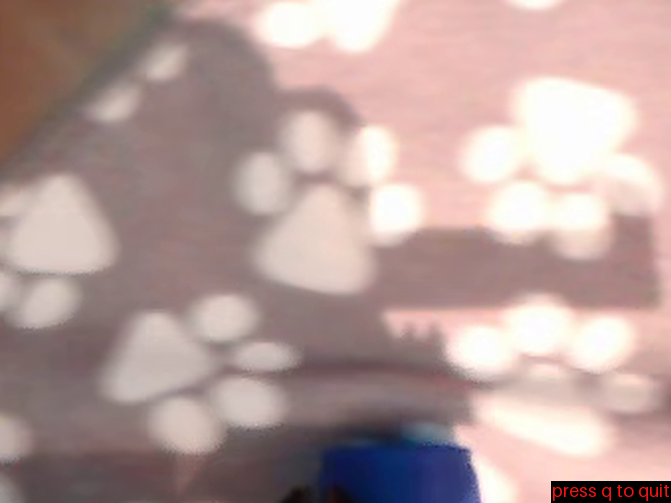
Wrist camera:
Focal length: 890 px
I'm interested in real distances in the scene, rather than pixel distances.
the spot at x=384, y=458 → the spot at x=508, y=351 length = 38 millimetres
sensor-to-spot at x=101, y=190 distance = 167 millimetres
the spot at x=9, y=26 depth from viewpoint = 175 millimetres
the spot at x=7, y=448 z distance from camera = 153 millimetres
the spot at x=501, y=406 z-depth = 154 millimetres
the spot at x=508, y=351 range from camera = 161 millimetres
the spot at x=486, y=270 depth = 163 millimetres
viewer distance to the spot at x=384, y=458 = 134 millimetres
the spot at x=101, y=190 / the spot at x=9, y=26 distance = 39 millimetres
